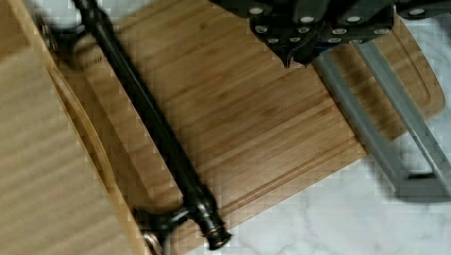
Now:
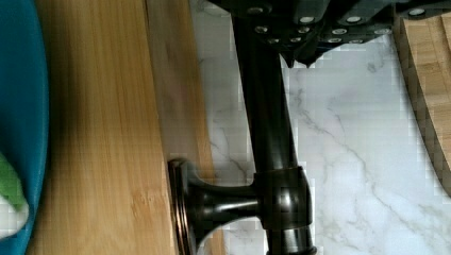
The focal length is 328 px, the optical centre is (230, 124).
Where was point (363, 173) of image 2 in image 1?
out of view
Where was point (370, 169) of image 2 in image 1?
out of view
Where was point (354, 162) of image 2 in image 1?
out of view
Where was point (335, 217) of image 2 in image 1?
out of view
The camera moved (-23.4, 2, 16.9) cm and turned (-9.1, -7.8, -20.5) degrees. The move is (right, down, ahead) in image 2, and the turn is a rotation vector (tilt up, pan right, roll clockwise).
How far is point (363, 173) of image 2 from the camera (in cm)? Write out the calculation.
Same point in image 1: out of view, so can't triangulate
Depth ≈ 25.1 cm
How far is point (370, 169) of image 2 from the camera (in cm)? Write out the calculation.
Same point in image 1: out of view, so can't triangulate
Depth ≈ 25.0 cm
